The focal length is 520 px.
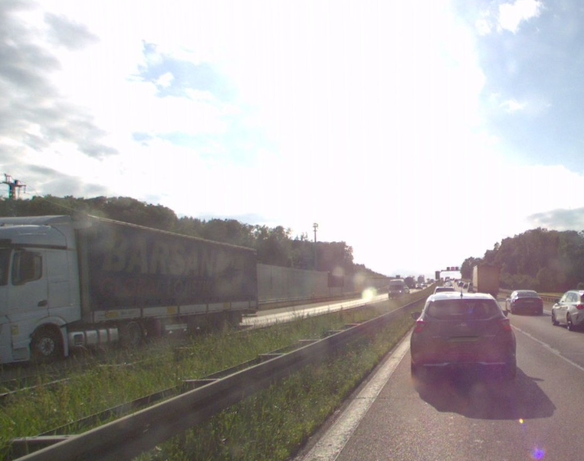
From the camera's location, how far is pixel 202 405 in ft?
15.9

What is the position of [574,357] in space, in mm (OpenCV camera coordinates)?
(5873, 2617, 9818)

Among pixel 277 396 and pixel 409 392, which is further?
pixel 409 392

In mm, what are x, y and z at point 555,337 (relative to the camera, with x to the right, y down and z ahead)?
(7826, 3109, 14203)

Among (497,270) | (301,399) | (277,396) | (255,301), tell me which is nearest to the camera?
(277,396)

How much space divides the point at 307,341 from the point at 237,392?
388 centimetres

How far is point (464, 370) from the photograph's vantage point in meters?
8.81

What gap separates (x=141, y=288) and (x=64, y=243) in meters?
3.51

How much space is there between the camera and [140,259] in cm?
1994

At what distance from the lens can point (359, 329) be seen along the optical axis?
12115 millimetres

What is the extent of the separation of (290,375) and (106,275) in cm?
1193

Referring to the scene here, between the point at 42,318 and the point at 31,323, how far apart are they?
30 centimetres

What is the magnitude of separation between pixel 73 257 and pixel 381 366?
9850mm

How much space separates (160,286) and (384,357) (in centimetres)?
1137

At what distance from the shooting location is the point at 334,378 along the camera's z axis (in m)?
8.18

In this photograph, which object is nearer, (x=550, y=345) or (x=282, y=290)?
(x=550, y=345)

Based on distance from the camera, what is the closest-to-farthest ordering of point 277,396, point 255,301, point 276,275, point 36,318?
point 277,396, point 36,318, point 255,301, point 276,275

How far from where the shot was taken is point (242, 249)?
28.6 metres

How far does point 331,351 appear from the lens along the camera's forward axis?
375 inches

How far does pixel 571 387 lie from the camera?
678 cm

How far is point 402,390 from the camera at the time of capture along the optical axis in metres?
7.49

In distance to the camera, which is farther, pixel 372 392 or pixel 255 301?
pixel 255 301

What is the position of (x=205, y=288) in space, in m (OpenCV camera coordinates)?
(-3.32, 2.47, 24.06)
